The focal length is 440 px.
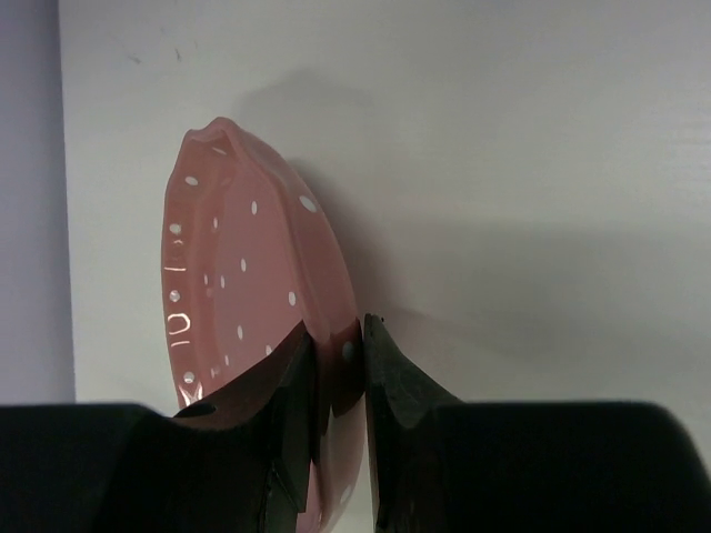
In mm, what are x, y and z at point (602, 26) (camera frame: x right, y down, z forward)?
(79, -78, 140)

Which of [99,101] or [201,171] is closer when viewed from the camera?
[201,171]

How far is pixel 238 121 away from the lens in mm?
253

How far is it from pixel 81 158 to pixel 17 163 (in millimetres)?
52

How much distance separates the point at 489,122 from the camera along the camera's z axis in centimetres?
16.5

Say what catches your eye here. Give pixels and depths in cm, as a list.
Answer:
- pink dotted plate (234,279): 22.8 cm

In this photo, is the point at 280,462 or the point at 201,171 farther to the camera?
the point at 201,171

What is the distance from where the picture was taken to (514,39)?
6.17 inches

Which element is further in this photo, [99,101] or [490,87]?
[99,101]

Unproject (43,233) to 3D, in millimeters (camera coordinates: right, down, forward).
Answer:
(-289, -33, 400)

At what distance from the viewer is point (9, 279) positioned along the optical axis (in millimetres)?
385

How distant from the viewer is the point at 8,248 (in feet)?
1.250

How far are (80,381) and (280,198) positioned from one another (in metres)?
0.404

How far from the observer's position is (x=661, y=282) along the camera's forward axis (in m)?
0.135

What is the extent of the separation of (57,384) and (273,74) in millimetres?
387

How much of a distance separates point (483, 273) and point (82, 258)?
1.250ft

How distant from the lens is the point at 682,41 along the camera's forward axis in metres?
0.128

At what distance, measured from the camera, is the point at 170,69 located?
294 mm
